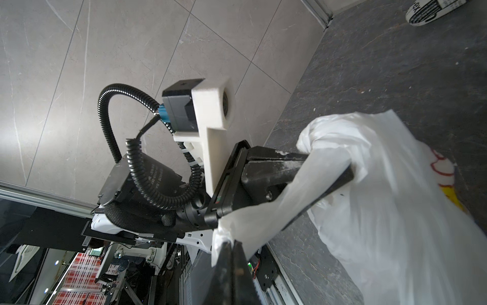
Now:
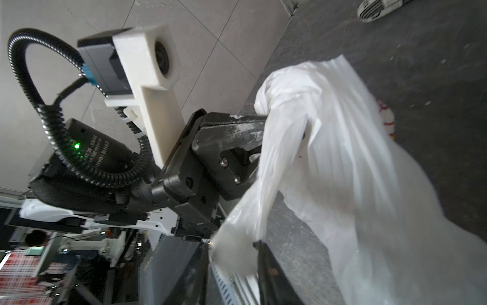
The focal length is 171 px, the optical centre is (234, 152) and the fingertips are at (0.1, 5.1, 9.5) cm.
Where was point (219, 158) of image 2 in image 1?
[265, 191]
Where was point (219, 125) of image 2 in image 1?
[266, 160]
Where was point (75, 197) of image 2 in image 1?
[137, 219]
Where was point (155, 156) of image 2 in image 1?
[207, 185]
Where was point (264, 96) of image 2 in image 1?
[308, 138]
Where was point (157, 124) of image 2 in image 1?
[213, 157]
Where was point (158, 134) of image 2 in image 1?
[212, 166]
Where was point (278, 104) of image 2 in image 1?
[321, 146]
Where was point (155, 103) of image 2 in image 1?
[213, 139]
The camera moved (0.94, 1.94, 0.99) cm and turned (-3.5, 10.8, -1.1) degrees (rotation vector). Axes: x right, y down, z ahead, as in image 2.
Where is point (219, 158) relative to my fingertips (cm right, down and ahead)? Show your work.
Match in image 1: (265, 191)
Lens distortion: small, but non-square pixels can throw off triangulation
Estimated depth ≈ 13.1 cm
Right of the camera = (x - centre x) * depth / focal length = (219 - 234) * 13.1 / 171 = -1.1 cm
Down from the camera = (y - centre y) * depth / focal length = (158 - 152) * 13.1 / 171 = 0.5 cm
Offset = (right, down, depth) - fingertips = (-1.1, 0.5, 13.1) - (0.1, 5.1, 9.5) = (-1.2, -4.6, 3.6) cm
Between the fingers? no
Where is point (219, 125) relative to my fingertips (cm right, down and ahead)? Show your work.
Match in image 1: (266, 160)
Lens distortion: small, but non-square pixels can throw off triangulation
Estimated depth ≈ 13.8 cm
Right of the camera = (x - centre x) * depth / focal length = (219 - 234) * 13.8 / 171 = -1.2 cm
Down from the camera = (y - centre y) * depth / focal length = (125 - 152) * 13.8 / 171 = -2.2 cm
Offset = (right, down, depth) - fingertips = (-1.2, -2.2, 13.8) - (0.1, 5.1, 9.5) = (-1.3, -7.3, 4.3) cm
Between the fingers? no
